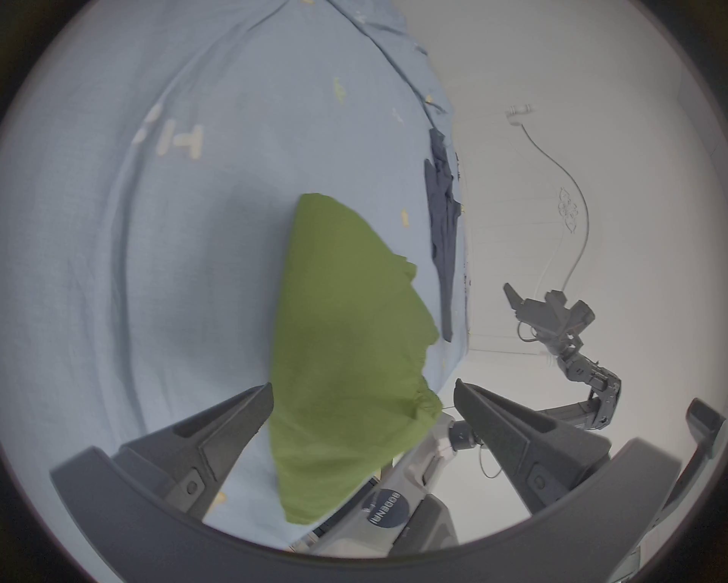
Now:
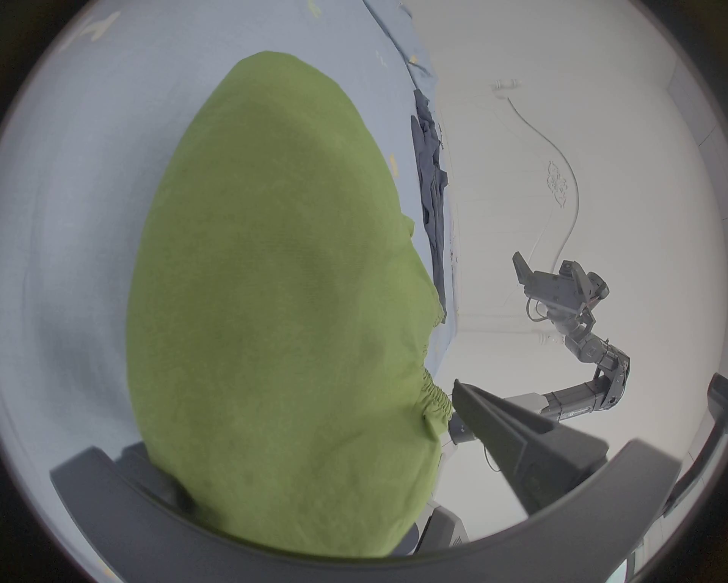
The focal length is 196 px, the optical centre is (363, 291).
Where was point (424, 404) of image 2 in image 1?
[418, 401]
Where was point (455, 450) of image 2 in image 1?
[454, 456]
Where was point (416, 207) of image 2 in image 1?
[424, 246]
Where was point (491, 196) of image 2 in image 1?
[504, 223]
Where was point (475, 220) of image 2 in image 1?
[488, 246]
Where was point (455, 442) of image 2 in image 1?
[454, 448]
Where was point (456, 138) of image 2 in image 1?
[472, 166]
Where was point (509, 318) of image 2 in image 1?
[518, 340]
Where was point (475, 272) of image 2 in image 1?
[486, 295]
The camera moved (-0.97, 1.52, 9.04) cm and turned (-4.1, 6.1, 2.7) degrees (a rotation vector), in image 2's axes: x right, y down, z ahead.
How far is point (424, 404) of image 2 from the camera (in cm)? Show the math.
Same point in image 1: (418, 401)
Lens distortion: too large to triangulate
Estimated depth ~ 18.6 cm
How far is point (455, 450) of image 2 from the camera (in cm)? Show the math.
Same point in image 1: (454, 456)
Lens distortion: too large to triangulate
Estimated depth ~ 38.6 cm
